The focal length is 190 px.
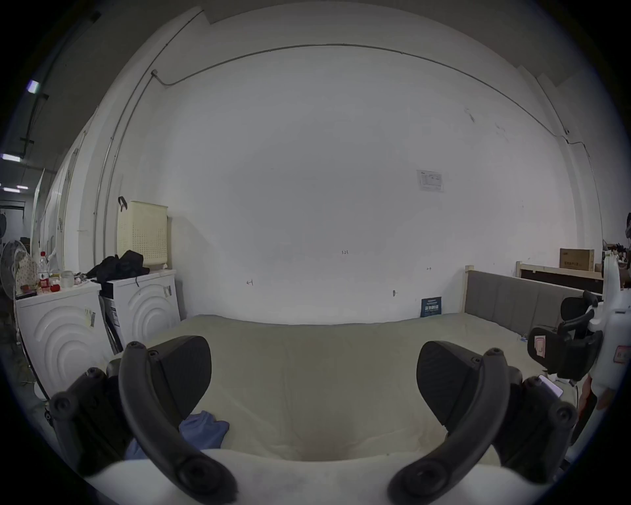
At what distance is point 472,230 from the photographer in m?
1.13

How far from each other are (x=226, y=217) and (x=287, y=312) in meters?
0.79

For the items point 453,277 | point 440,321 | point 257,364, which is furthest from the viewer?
point 453,277

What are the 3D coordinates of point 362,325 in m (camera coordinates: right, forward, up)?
(0.286, 1.075, -0.449)

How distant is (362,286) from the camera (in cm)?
117.4

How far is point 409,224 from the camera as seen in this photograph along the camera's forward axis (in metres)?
1.16

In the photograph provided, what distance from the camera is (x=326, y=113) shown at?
1.16 m

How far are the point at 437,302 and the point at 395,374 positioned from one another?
0.83 m

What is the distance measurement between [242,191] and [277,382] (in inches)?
45.96

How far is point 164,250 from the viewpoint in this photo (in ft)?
3.72

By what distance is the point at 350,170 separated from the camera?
3.818ft

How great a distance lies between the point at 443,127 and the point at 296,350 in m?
1.97

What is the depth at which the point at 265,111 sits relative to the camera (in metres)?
1.18

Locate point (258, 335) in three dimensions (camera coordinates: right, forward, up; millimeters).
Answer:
(-324, 949, -458)

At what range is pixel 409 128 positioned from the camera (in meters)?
1.13

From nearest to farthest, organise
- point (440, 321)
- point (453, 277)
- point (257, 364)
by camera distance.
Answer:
1. point (257, 364)
2. point (440, 321)
3. point (453, 277)

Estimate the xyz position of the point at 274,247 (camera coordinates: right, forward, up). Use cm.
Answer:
(-26.8, 119.5, 3.8)

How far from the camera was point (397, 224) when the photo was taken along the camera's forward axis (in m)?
1.16

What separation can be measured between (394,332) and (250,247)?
1.04 m

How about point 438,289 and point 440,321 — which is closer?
point 440,321

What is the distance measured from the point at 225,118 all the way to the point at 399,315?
2.08m

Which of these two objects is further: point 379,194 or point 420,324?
point 379,194
